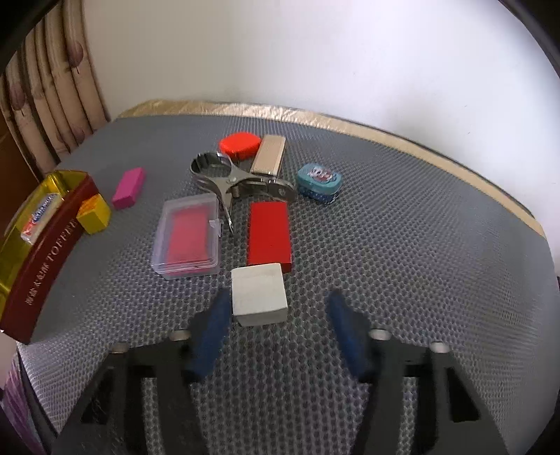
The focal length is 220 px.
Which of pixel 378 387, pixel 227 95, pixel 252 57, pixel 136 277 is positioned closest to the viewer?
pixel 378 387

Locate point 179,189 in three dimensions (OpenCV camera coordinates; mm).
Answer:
(-106, -53, 211)

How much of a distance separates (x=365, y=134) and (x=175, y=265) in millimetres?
297

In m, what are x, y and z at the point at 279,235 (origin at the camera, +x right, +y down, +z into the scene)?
(0.001, -0.003, 0.157)

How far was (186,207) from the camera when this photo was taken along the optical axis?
178 millimetres

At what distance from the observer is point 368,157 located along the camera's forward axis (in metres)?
0.241

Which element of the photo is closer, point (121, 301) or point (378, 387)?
point (378, 387)

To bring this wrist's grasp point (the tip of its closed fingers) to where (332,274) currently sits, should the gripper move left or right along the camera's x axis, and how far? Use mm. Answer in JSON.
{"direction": "right", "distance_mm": 38}

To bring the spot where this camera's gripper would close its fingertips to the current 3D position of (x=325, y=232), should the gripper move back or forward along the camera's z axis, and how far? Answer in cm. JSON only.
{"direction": "forward", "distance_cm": 4.4}

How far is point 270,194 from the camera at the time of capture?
0.653 feet

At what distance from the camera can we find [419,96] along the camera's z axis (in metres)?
0.210

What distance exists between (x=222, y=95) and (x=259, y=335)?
17.18 inches

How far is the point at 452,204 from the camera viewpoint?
7.72 inches

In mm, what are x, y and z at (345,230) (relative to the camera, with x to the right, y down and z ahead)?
(56, -7, 175)

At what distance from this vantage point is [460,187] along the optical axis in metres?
0.216

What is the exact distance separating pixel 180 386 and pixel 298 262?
0.122m

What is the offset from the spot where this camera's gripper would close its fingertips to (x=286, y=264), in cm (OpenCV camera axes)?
(0.5, -2.0, 1.6)

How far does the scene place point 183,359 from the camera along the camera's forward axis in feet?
0.213

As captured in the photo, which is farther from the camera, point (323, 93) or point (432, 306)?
point (323, 93)

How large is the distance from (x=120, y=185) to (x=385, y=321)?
0.305 meters

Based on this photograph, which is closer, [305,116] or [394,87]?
[394,87]

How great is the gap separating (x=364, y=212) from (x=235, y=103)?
13.69 inches

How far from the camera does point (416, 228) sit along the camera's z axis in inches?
6.92

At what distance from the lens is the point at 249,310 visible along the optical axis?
11.3cm

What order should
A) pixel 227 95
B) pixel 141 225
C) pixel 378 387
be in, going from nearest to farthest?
pixel 378 387
pixel 141 225
pixel 227 95

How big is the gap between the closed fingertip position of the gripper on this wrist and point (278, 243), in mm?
41

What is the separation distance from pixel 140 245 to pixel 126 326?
75mm
